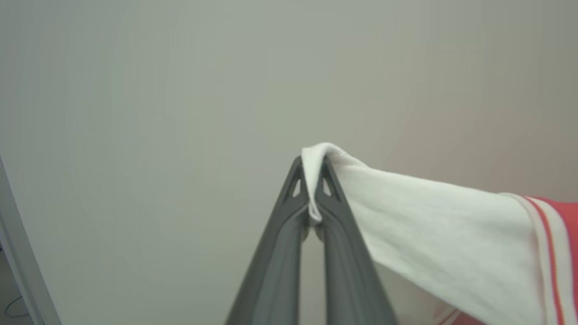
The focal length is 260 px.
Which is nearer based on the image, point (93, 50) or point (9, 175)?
point (93, 50)

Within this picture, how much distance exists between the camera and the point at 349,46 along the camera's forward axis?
23.6cm

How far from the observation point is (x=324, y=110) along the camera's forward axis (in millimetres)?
256

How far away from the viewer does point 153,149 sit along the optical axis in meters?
0.29

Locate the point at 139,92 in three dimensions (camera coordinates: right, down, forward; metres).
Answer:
(-0.155, -0.073, 0.270)

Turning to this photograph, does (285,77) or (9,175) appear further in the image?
(9,175)

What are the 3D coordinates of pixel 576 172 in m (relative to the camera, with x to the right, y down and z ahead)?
(0.302, 0.012, 0.248)

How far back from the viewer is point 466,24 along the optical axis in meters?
0.22

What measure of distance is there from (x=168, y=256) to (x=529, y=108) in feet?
1.40

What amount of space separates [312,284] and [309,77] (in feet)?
0.81

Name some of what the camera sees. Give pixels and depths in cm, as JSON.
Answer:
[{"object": "plain pale wall", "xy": [175, 70], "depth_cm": 25.9}]

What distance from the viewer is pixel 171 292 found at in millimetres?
344

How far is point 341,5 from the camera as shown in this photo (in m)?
0.23

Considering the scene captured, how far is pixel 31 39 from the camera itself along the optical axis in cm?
28.9

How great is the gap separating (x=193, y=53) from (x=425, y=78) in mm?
226

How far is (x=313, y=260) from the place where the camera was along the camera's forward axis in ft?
1.09

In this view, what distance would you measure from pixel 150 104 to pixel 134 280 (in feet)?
0.76

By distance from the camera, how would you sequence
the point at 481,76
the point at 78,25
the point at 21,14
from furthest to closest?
1. the point at 21,14
2. the point at 78,25
3. the point at 481,76
